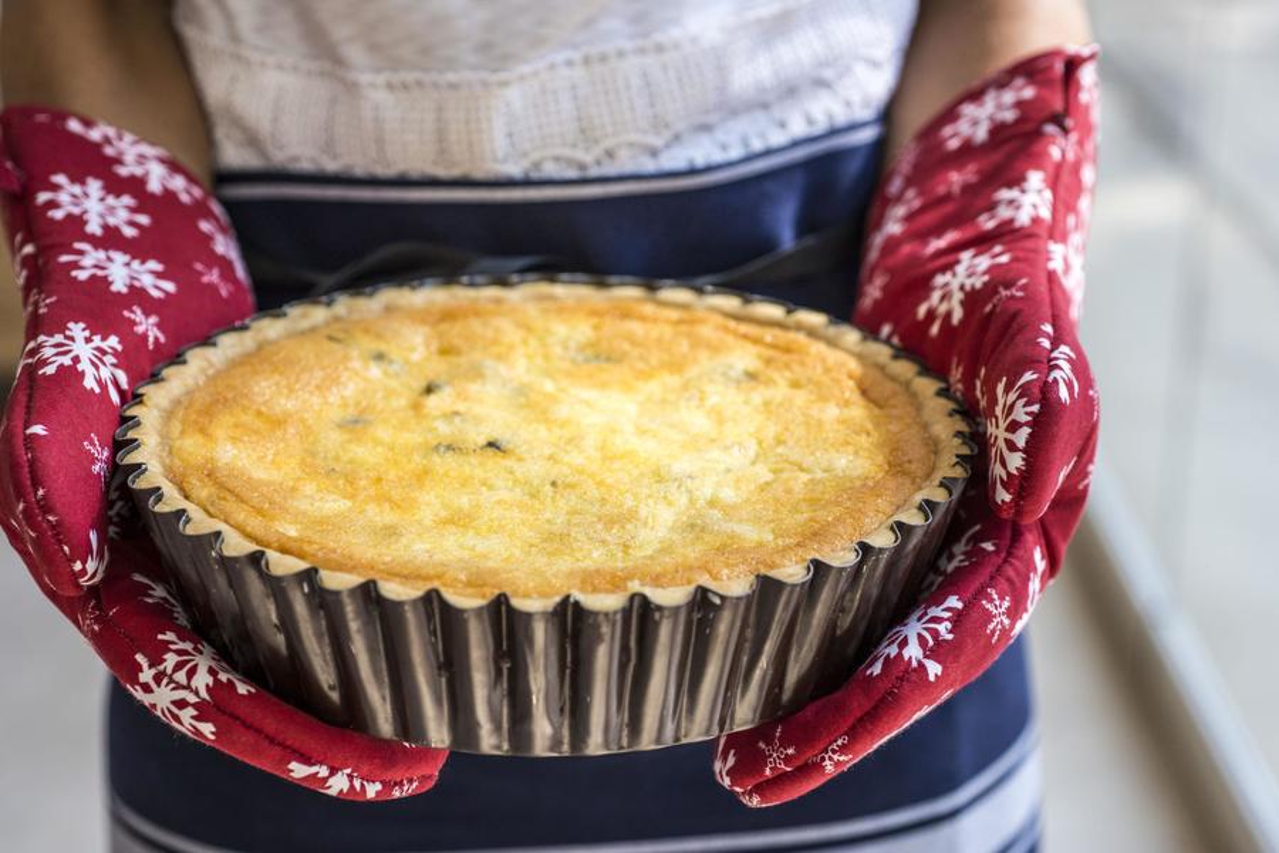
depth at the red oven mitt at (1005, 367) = 64.7 cm
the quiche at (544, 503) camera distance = 64.9 cm
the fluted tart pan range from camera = 59.8 cm
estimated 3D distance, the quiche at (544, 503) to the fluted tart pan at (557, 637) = 6.2 cm
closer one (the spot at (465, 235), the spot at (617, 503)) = the spot at (617, 503)
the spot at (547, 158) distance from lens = 78.7 cm
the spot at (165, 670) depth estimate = 62.3 cm
